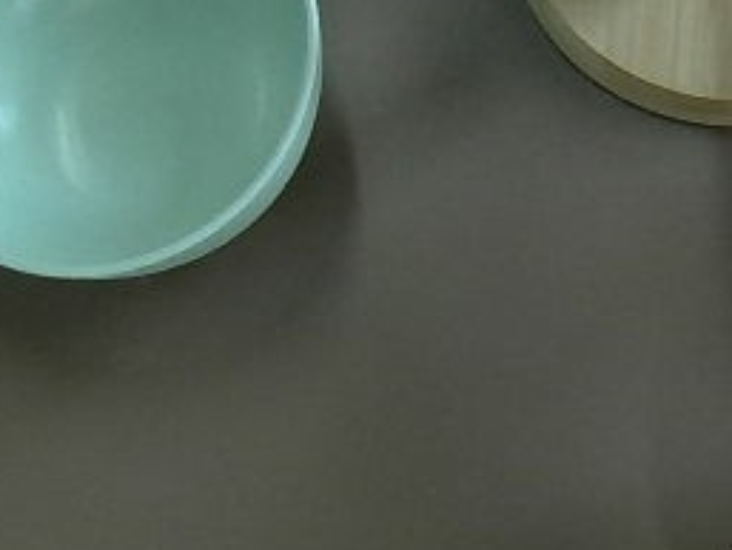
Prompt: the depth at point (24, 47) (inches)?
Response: 17.7 inches

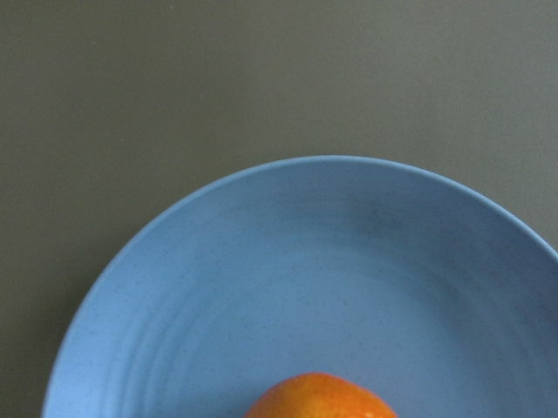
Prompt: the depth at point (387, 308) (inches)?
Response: 7.1 inches

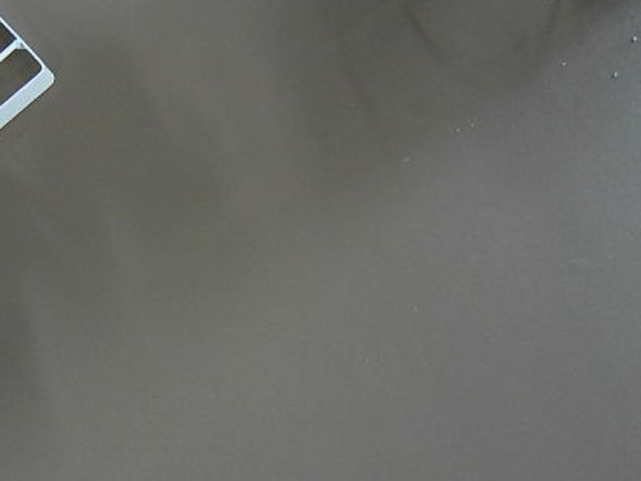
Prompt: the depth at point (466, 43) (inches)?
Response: 15.4 inches

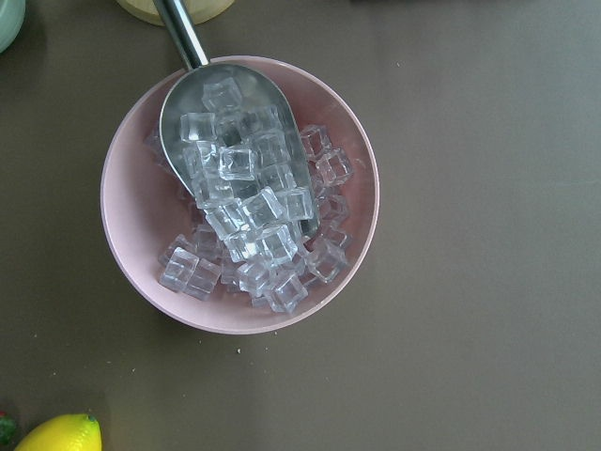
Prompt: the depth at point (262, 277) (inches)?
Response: 12.5 inches

